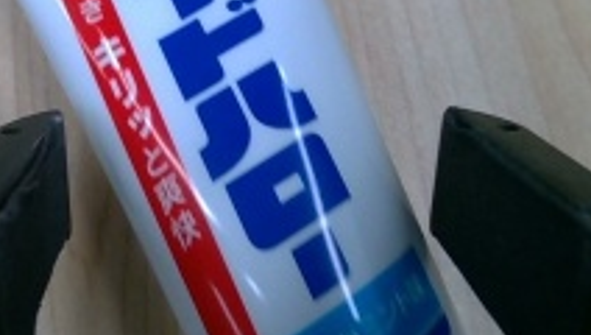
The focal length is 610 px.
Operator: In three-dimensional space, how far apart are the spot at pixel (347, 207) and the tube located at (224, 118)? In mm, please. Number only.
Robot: 23
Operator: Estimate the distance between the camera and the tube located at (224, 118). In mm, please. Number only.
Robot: 95
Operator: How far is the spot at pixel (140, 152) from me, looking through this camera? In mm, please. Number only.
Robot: 94
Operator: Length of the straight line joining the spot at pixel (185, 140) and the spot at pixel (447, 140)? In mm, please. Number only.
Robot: 39
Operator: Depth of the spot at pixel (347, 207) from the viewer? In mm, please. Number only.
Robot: 96
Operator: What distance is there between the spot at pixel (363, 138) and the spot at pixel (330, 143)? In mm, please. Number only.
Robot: 6
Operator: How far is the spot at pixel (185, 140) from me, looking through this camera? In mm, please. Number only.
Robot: 94
